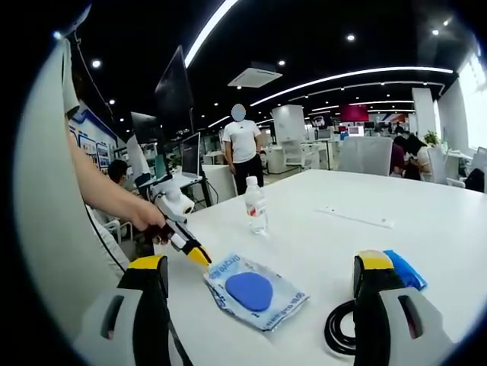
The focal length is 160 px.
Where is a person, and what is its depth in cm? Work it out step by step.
Position in the image: (241, 145)
Edge pixels: (224, 150), (260, 147)
Size in pixels = √((260 - 224)² + (150 - 147)²) = 36 px
Real size ≈ 45.7 cm
Distance = focal length × real size / size in pixels = 160 × 45.7 / 36 = 203.1 cm
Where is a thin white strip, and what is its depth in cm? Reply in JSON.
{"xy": [357, 216], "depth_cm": 46.7}
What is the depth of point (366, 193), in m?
0.627
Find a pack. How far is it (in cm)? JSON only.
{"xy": [254, 293], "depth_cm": 27.0}
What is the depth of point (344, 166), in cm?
111.1
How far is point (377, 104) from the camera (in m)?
4.039
